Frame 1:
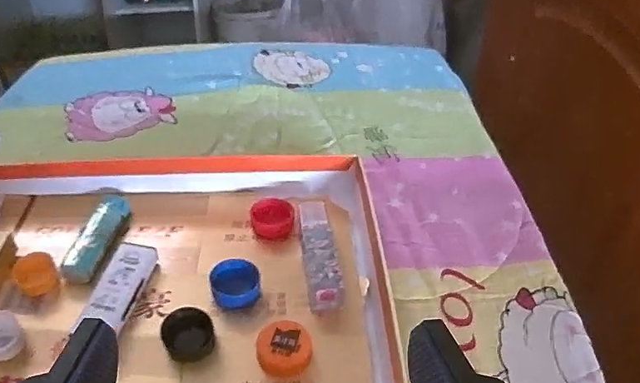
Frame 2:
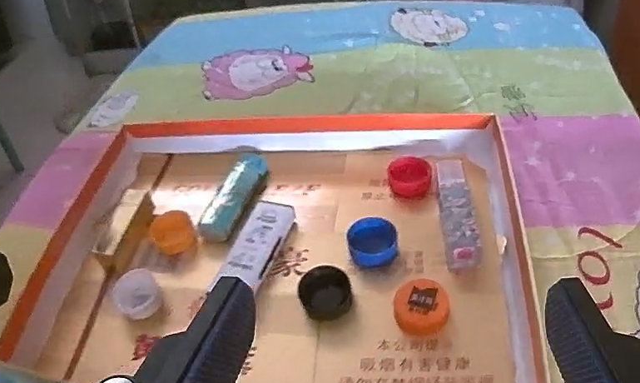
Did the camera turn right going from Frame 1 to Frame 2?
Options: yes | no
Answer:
no
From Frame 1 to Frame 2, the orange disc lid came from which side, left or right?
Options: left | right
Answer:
left
